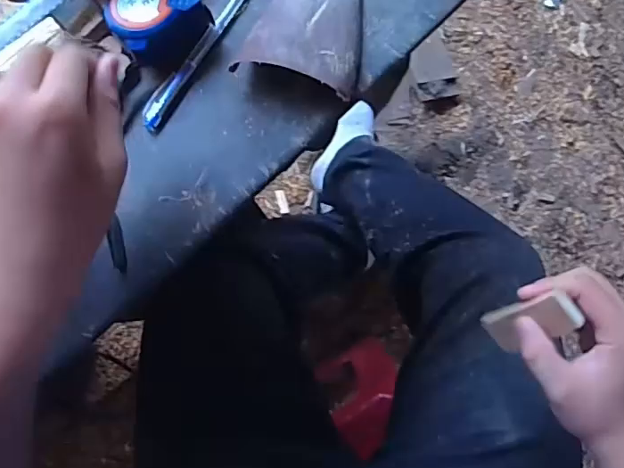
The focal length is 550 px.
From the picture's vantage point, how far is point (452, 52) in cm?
116.0

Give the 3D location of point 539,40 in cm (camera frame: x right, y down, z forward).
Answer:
(56.6, -45.1, 119.6)

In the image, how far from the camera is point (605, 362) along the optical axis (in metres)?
0.322

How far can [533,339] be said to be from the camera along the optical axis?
0.344 m

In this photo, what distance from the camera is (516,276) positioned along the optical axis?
0.556 metres

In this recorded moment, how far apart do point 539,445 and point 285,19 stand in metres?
0.441

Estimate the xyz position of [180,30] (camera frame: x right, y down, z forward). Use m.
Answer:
(-0.088, -0.136, 0.342)

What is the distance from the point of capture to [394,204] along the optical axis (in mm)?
783

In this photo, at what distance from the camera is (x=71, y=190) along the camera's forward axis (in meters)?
0.228

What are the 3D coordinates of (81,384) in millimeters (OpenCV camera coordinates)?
(-438, 305, 973)

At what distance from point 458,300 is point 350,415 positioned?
181 mm

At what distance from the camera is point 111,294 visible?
1.108 ft

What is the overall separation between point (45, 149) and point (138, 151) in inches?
5.53

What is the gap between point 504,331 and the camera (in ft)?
1.271

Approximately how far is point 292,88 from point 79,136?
16.6 centimetres

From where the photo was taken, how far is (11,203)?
0.215 meters
